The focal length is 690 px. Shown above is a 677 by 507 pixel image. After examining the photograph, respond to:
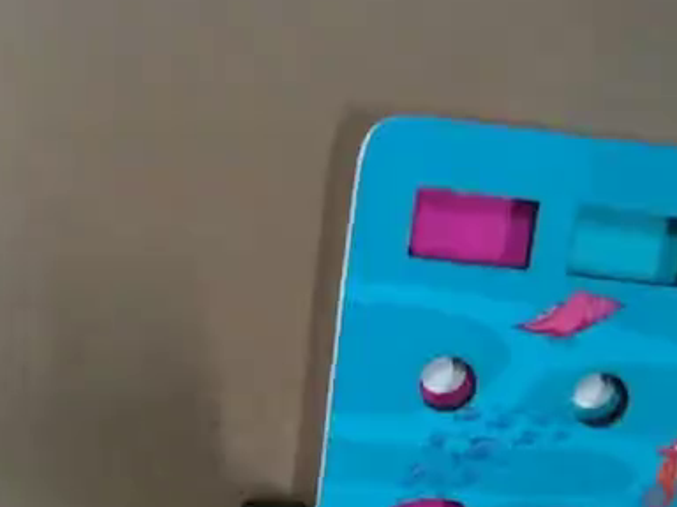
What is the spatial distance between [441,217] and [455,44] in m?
0.04

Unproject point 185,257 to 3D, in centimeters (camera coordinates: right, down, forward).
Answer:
(-3.3, 0.1, 14.7)

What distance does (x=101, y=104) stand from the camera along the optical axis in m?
0.14

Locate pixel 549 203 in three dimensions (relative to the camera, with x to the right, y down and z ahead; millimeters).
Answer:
(42, -10, 140)

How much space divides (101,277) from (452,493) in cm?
8.9

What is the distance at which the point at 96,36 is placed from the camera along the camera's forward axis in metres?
0.14

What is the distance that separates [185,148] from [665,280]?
10.4cm

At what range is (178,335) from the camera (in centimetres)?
14.9

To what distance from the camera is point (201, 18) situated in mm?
140

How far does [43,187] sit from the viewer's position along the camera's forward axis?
0.467 feet

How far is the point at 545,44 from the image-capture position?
0.472ft

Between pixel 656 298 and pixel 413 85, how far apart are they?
0.218 ft

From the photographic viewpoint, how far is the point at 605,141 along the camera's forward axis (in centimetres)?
14.0

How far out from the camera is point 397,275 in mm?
139

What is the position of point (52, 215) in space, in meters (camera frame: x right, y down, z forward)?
(-0.061, -0.008, 0.143)

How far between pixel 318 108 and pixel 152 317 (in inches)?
2.25

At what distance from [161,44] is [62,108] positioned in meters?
0.02

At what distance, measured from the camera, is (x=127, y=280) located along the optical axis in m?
0.15
